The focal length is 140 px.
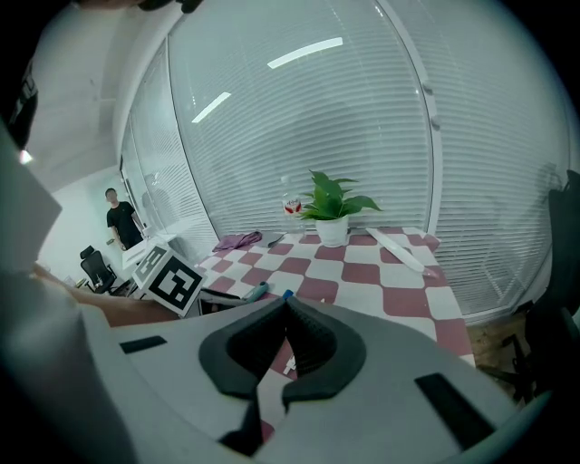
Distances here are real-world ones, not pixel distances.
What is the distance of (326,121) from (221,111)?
0.480 meters

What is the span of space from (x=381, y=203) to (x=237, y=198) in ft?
2.086

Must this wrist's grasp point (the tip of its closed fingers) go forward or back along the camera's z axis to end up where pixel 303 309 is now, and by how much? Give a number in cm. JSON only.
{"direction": "back", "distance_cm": 2.3}

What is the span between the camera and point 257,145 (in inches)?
19.53

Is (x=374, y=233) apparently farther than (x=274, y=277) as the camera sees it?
Yes

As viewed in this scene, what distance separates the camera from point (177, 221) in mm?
1066

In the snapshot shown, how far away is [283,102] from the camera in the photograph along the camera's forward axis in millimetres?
379

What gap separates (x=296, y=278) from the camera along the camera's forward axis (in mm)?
326

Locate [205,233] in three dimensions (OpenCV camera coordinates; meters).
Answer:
(-0.617, 0.025, 0.914)

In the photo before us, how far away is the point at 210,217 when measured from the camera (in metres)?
0.817

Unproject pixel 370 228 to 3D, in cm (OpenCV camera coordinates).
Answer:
(27.4, -0.4, 42.3)

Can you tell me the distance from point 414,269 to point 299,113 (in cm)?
55.9

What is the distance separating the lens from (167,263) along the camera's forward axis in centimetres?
13.6

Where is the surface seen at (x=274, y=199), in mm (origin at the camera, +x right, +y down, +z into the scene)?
(-66, -132, 588)

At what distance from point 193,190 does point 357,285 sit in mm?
971

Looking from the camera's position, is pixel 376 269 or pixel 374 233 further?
pixel 374 233

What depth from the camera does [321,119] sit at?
36.6cm

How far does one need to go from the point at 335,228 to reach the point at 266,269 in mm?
228

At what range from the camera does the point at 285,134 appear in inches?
17.12

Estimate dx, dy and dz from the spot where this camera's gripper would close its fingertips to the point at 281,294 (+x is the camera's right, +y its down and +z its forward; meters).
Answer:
(-0.011, 0.092, 0.185)

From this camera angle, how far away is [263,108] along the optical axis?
1.352 ft

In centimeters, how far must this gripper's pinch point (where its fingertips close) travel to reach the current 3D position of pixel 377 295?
22.1

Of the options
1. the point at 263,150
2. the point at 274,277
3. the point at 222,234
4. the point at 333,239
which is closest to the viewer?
the point at 274,277

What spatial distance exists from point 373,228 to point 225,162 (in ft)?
2.317

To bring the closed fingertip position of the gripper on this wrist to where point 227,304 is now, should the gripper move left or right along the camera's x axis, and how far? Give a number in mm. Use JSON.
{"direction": "left", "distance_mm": 99}

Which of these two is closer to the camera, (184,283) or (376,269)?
(184,283)

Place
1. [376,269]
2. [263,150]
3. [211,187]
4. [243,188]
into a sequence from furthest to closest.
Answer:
1. [211,187]
2. [243,188]
3. [263,150]
4. [376,269]
